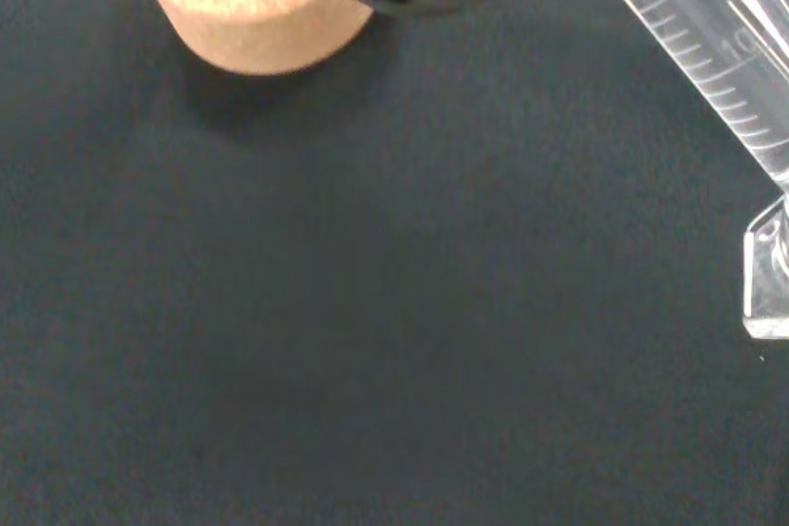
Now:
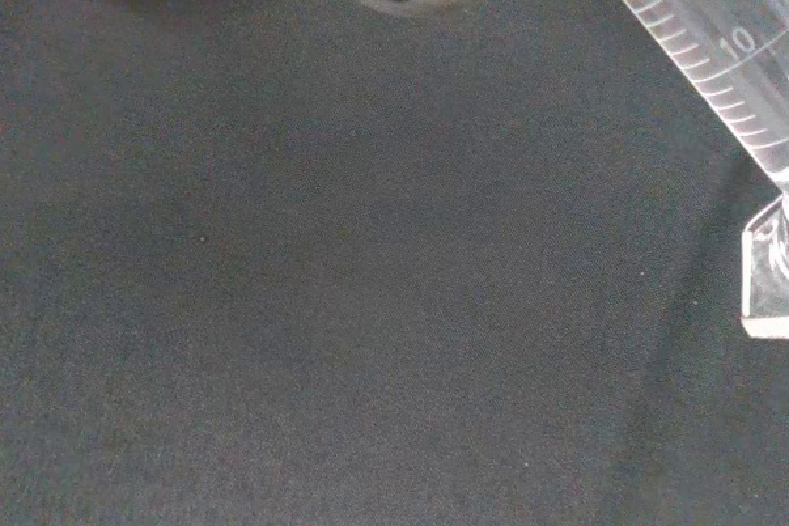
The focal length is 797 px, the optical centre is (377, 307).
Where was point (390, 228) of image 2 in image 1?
[476, 323]
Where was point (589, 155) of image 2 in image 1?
[687, 241]
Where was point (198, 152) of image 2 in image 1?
[281, 256]
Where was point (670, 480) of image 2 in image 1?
out of view
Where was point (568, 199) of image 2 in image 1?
[668, 287]
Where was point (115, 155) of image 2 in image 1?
[202, 262]
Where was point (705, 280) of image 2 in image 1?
out of view
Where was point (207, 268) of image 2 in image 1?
[286, 369]
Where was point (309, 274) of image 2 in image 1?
[391, 372]
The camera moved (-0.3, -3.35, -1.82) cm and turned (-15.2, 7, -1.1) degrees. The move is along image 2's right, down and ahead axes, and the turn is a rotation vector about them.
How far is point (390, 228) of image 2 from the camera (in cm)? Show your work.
Match in image 1: (476, 323)
Lens distortion: small
With the camera's turn undone = (476, 323) rotated by (15.2, -7, 1.1) degrees = (381, 109)
Parallax in y = 109 - 228 = -119 px
Pixels from centre = 109 - 307 = -198 px
Depth = (focal length * move down - pixels from centre * move ahead) / parallax = (797 * (-3.35) - (-198) * (-1.82)) / (-119) = (-2669.95 - 360.36) / (-119) = -3030.31 / (-119) = 25.5 cm
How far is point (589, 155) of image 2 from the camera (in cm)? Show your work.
Match in image 1: (687, 241)
Lens distortion: small
With the camera's turn undone = (687, 241) rotated by (15.2, -7, 1.1) degrees = (597, 30)
Parallax in y = 30 - 155 = -125 px
Pixels from centre = 30 - 307 = -277 px
Depth = (focal length * move down - pixels from centre * move ahead) / parallax = (797 * (-3.35) - (-277) * (-1.82)) / (-125) = (-2669.95 - 504.14) / (-125) = -3174.09 / (-125) = 25.4 cm
